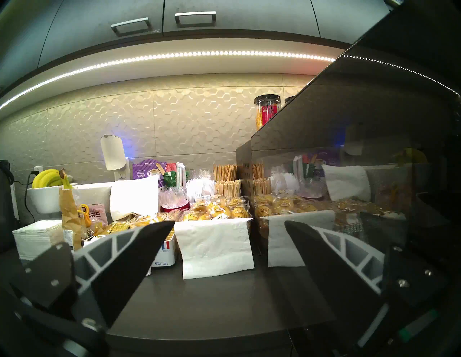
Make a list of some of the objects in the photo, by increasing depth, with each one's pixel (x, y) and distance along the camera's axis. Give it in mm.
white paper napkin: [211, 248], 392 mm
brown paper bag: [73, 225], 392 mm
yellow wrapped snack: [217, 211], 453 mm
yellow wrapped snack: [239, 211], 474 mm
yellow wrapped snack: [192, 216], 475 mm
yellow wrapped snack: [201, 206], 509 mm
yellow banana: [64, 177], 536 mm
yellow wrapped snack: [233, 201], 544 mm
white paper napkin: [140, 196], 572 mm
purple snack bag: [141, 170], 743 mm

